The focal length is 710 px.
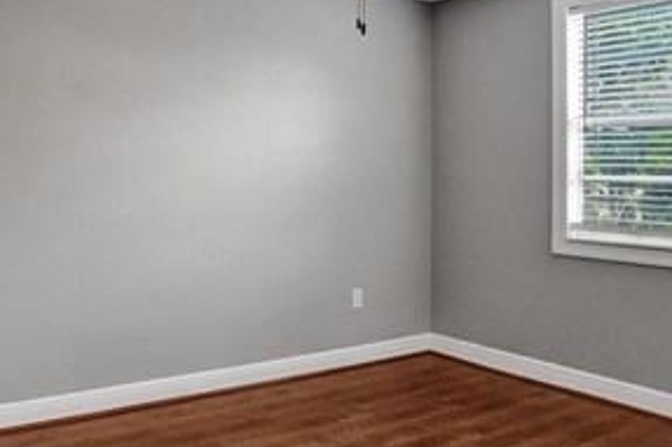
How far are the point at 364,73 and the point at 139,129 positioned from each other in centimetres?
170

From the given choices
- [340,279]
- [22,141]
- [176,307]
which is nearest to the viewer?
[22,141]

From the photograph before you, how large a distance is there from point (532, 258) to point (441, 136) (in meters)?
1.04

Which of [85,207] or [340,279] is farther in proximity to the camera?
[340,279]

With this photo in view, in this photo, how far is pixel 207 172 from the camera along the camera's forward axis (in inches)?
156

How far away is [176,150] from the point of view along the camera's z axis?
382 cm

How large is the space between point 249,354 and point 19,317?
1424 mm

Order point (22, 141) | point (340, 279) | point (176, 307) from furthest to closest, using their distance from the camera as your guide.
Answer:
point (340, 279)
point (176, 307)
point (22, 141)

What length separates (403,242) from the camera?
506 centimetres

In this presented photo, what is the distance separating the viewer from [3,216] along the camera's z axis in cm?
320

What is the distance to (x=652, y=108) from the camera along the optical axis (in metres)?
4.16

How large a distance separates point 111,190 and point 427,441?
196 centimetres

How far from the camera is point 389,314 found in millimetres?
5007

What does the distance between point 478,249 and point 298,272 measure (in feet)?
4.14

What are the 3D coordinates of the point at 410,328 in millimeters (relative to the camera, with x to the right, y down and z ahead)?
(466, 708, 5151)

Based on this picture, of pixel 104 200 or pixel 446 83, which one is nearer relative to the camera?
pixel 104 200

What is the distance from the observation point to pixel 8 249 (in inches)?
127

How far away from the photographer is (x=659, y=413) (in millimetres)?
4146

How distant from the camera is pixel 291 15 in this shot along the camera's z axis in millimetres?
4314

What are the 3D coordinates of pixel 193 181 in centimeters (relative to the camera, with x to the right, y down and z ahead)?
(-81, -24, 391)

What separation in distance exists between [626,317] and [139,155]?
2764mm

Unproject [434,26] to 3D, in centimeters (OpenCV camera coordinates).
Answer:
(65, -138, 511)
